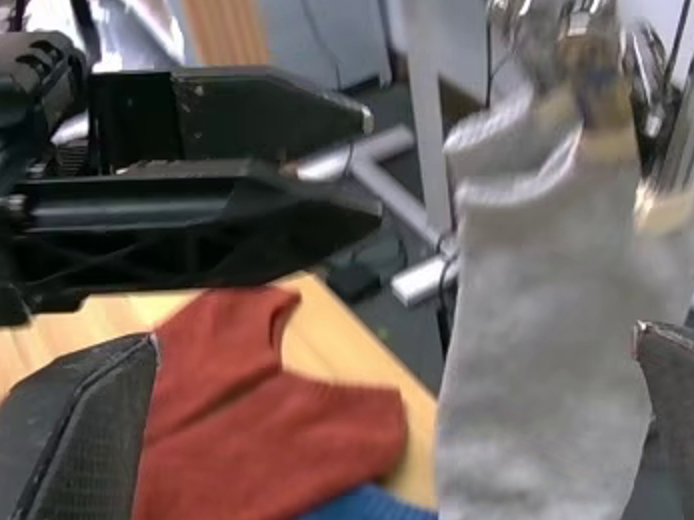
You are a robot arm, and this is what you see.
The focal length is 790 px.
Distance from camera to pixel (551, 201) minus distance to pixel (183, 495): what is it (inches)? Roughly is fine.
Approx. -4 inches.
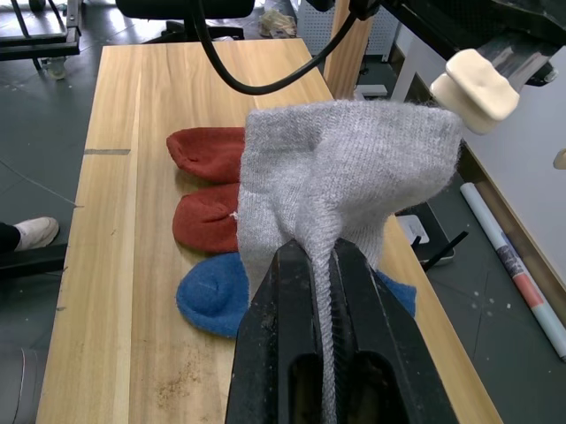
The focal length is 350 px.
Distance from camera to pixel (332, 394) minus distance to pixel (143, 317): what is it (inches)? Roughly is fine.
Approx. -7 inches.
